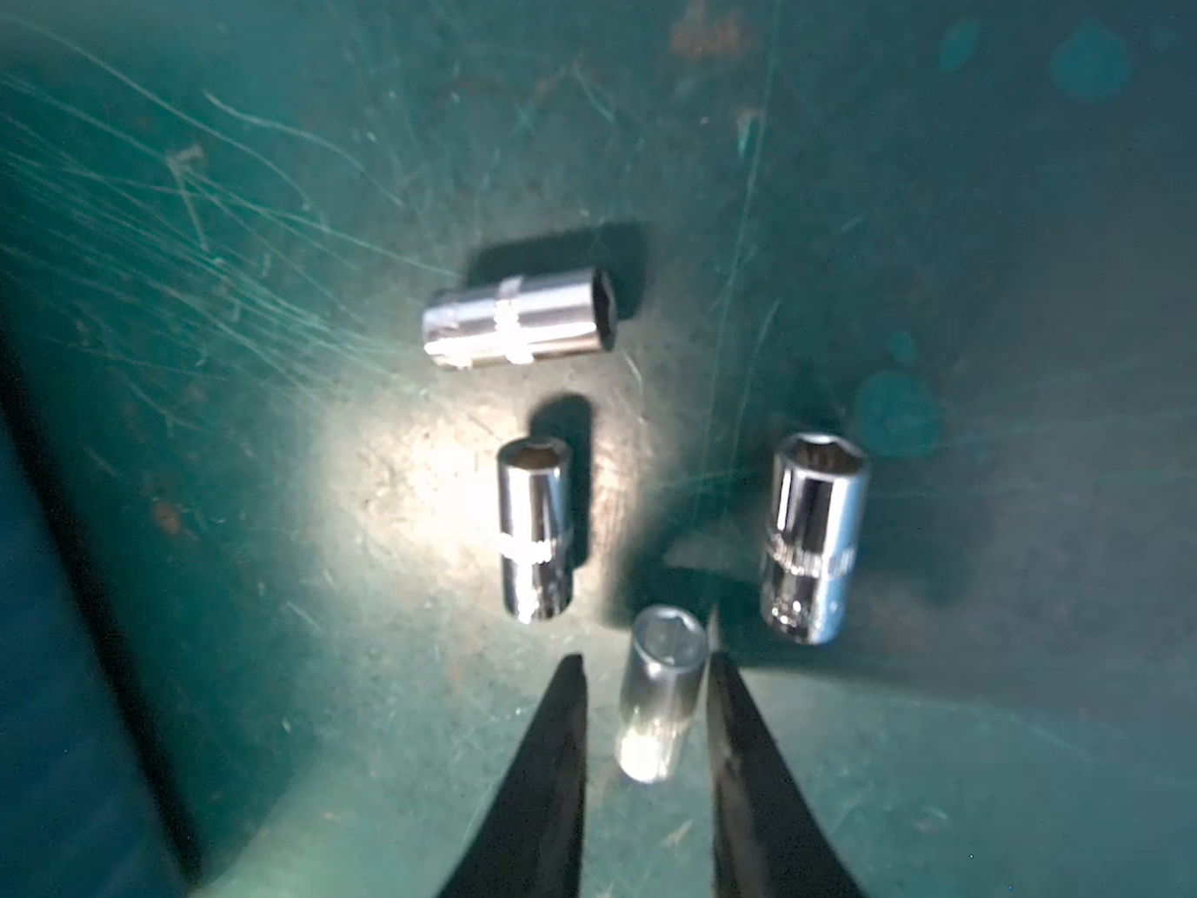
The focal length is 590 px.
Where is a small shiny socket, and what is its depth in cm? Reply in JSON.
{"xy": [670, 639], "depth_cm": 9.5}
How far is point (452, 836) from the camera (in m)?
0.130
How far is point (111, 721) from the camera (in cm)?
13.1
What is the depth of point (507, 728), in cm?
11.7
